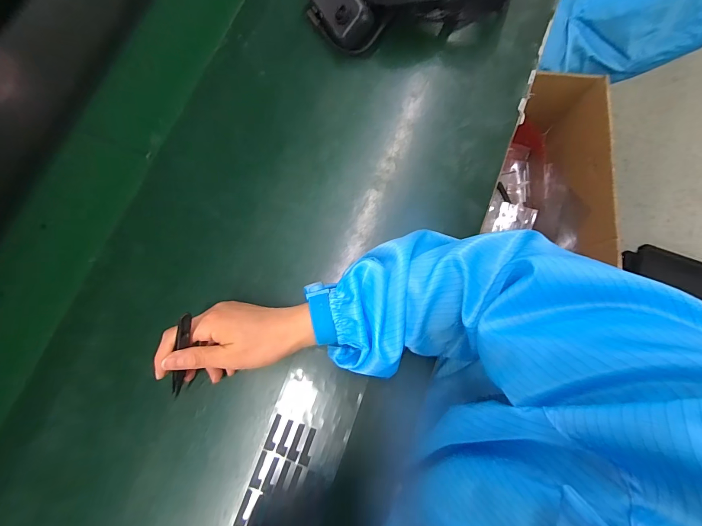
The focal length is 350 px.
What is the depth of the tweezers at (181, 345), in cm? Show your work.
Edges: (187, 312), (175, 396)
Real size across the view ≈ 7.8 cm
Apparent size = √((187 - 175)² + (396 - 312)²) = 85 px
Depth = focal length × real size / apparent size = 350 × 7.8 / 85 = 32.1 cm
